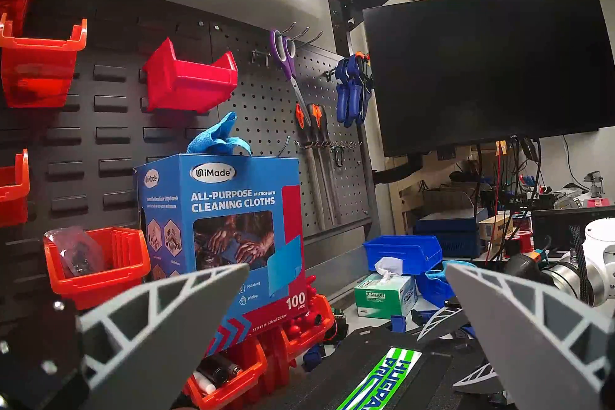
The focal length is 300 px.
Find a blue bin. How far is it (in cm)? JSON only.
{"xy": [419, 253], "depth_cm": 73.7}
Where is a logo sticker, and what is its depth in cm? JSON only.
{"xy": [211, 171], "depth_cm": 34.5}
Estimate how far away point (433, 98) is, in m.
0.682
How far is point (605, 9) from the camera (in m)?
1.704
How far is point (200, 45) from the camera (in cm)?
55.6
